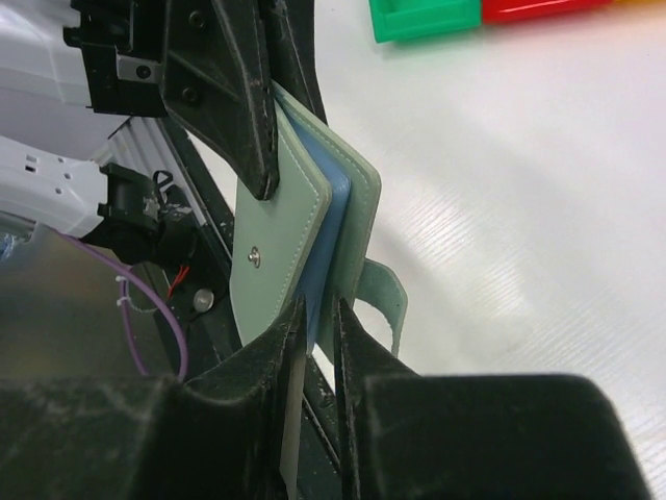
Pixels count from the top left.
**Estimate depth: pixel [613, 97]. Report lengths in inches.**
15.2 inches

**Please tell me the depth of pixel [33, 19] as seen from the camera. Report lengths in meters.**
0.227 meters

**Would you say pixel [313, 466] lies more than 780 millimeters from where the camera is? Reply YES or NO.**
NO

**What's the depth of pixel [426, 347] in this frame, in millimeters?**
385 millimeters

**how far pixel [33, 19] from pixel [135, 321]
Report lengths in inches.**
15.3 inches

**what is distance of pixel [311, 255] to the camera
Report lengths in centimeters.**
13.7 centimeters

